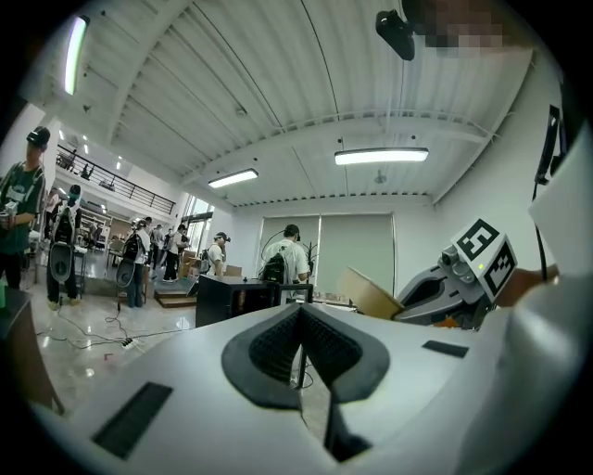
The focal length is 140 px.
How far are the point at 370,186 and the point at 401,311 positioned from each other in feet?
9.551

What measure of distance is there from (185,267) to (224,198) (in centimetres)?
280.4

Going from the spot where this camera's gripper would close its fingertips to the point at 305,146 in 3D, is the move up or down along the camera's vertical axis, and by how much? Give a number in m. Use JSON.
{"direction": "up", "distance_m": 1.337}

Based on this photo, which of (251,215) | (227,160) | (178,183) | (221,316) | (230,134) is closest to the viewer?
(221,316)

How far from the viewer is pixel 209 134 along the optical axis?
61.64 inches

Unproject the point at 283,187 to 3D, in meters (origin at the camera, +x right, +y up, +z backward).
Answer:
(-0.273, 1.061, -2.932)

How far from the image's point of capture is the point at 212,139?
5.432 feet

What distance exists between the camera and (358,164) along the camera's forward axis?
1.984m

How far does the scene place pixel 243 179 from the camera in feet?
6.926

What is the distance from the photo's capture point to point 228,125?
4.759 feet

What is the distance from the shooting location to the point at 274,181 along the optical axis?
2.710 metres

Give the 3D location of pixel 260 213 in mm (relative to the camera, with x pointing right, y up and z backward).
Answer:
(-990, 631, -3772)

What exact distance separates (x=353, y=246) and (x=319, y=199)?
134.9 centimetres

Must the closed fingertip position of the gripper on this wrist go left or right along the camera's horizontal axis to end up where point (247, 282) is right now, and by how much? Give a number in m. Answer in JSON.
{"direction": "left", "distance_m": 0.298}

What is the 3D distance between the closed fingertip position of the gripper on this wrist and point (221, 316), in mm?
707

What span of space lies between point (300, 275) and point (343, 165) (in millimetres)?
1845

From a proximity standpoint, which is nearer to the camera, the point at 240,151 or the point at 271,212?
the point at 240,151

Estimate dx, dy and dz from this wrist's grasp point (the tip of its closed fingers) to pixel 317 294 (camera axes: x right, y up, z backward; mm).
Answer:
(478, -1305, -2994)

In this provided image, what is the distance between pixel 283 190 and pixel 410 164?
2.474m

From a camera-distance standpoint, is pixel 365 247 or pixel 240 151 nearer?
pixel 240 151

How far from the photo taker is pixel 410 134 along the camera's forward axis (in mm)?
1227

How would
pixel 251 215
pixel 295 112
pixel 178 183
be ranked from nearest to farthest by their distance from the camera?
pixel 295 112, pixel 178 183, pixel 251 215

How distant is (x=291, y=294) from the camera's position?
986 mm

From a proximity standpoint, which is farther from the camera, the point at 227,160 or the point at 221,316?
the point at 227,160

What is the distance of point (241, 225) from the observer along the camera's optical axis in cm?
392.3

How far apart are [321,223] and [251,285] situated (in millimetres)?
2806

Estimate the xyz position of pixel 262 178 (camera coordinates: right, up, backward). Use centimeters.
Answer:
(-68.0, 116.7, -264.4)
